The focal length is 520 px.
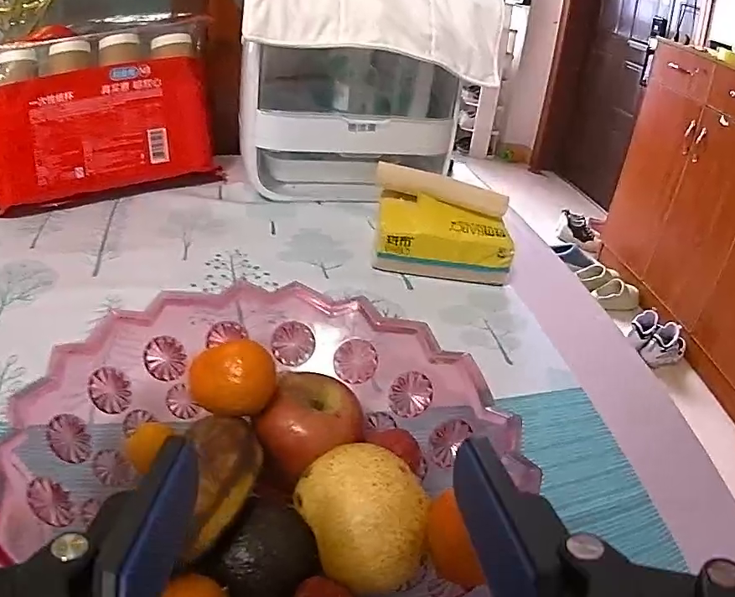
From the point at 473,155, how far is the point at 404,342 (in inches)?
126.43

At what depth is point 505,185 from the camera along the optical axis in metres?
2.914

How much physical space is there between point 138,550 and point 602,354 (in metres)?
0.454

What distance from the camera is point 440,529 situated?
0.196 meters

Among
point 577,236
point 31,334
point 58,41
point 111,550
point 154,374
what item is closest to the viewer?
point 111,550

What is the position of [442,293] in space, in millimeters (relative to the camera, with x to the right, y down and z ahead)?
(71, -4, 487)

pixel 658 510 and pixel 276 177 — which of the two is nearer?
pixel 658 510

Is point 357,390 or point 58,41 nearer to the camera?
point 357,390

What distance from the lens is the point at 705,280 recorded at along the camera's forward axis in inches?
63.37

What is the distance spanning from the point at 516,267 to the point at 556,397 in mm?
200

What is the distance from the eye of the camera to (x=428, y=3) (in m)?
0.497

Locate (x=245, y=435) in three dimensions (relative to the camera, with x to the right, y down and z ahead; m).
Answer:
(-0.057, 0.065, 0.232)

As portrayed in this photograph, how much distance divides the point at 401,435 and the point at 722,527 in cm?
26.9

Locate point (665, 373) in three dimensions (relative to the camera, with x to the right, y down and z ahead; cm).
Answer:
(109.0, 26.2, 162.5)

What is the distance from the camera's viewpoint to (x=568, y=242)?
7.629 feet

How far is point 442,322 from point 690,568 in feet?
0.959

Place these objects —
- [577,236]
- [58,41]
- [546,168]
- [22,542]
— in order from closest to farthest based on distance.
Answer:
[22,542], [58,41], [577,236], [546,168]

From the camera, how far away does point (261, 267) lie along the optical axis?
483 mm

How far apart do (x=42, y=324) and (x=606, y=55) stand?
127.46 inches

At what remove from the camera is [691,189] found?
1.650m

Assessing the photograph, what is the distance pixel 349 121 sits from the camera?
542 mm

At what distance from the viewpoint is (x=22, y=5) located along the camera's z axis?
53.3 cm

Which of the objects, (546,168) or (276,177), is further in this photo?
(546,168)
